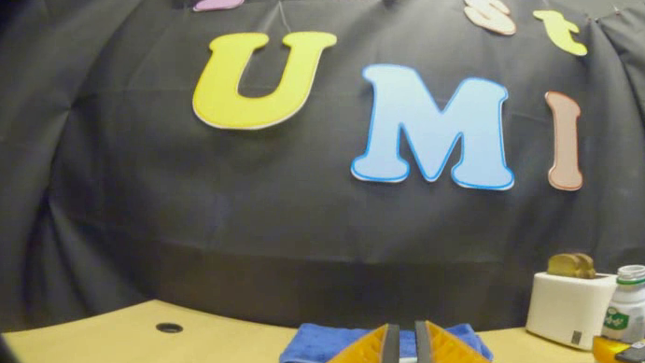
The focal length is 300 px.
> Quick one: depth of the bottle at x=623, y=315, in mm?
159 mm.
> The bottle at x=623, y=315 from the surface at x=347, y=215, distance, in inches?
21.0 in.
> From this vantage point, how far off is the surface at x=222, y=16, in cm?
80.3 cm.
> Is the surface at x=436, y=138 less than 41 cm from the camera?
Nope.
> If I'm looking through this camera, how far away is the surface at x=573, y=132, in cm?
63.1 cm.
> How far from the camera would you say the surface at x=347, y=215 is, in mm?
623 mm.
